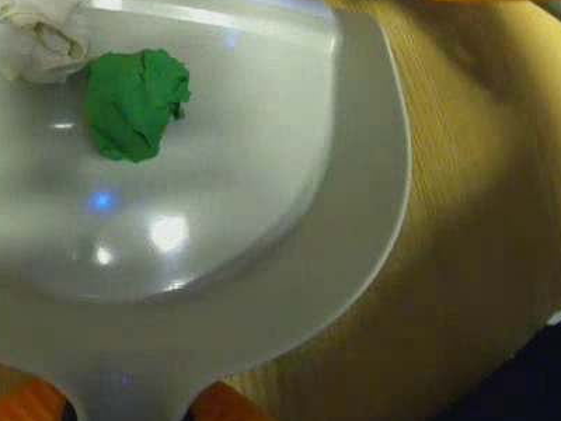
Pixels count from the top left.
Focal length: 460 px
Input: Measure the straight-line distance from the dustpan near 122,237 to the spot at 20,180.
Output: About 4.6 centimeters.
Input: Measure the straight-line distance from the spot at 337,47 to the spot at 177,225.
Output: About 12.0 centimeters.
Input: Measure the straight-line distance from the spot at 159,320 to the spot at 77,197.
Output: About 6.1 centimeters.
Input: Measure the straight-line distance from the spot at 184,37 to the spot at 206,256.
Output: About 10.2 centimeters.
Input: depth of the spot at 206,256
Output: Close to 17.3 centimeters.
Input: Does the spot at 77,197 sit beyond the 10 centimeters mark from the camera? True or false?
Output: true
